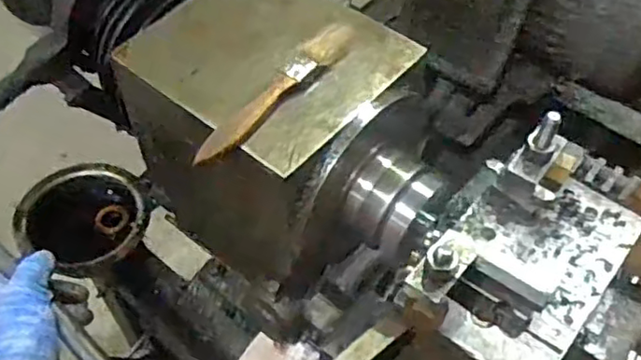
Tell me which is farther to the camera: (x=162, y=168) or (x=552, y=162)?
(x=162, y=168)

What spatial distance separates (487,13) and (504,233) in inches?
9.00

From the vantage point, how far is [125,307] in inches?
27.43

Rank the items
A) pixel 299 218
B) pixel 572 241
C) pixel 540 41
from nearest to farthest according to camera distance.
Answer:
pixel 299 218, pixel 572 241, pixel 540 41

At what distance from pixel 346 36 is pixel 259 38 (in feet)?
0.25

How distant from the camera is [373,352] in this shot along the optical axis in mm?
461

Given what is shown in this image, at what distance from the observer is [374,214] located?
449mm

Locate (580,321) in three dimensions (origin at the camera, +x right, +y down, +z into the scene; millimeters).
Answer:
(181, 98, 448)

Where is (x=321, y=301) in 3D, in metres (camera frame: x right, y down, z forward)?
(0.001, 0.100, 0.529)

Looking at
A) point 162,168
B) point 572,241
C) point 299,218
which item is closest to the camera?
point 299,218

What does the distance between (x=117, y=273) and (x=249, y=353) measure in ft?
0.55

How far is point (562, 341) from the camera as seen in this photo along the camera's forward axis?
43.4 centimetres

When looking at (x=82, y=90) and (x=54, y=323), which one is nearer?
(x=54, y=323)

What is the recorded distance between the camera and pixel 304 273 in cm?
53.9

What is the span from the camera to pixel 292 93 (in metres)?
0.43

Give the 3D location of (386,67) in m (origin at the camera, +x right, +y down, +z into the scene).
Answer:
(0.046, -0.079, 0.454)

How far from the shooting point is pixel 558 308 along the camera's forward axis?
1.476 feet

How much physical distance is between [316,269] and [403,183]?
0.437 ft

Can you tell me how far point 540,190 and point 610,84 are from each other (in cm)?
24.0

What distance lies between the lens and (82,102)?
1.946 ft

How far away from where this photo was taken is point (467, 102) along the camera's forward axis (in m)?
0.73

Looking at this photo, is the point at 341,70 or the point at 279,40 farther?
the point at 279,40

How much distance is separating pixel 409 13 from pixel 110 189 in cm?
36.7
